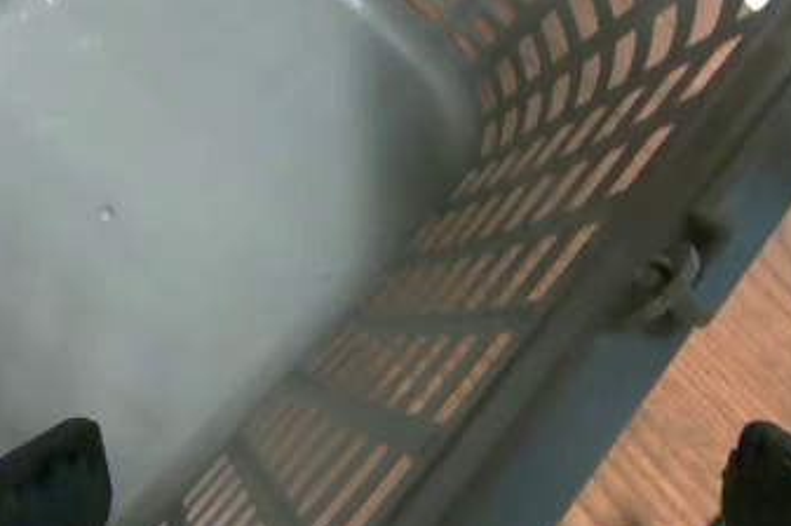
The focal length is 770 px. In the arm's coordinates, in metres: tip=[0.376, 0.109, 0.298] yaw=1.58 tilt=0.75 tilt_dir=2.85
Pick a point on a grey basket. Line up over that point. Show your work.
Grey basket: at (759, 123)
Where the gripper would land: (252, 410)
Error right in the image ≈ 0.077 m
Error up in the image ≈ 0.060 m
Image right, in the arm's axes = (cos(yaw), sin(yaw)) = (cos(1.58), sin(1.58)) = (-0.009, 1.000)
Image up, in the arm's axes = (-sin(yaw), cos(yaw)) = (-1.000, -0.009)
Move = error right × image right + error up × image up = 0.077 × (-0.009, 1.000) + 0.060 × (-1.000, -0.009) = (-0.061, 0.076) m
Goal = tip + move = (0.376, 0.109) + (-0.061, 0.076) = (0.315, 0.185) m
Distance to move = √((-0.061)² + 0.076²) = 0.097 m
Lined up before the move (within 0.02 m)? 0.097 ≥ 0.02, so no
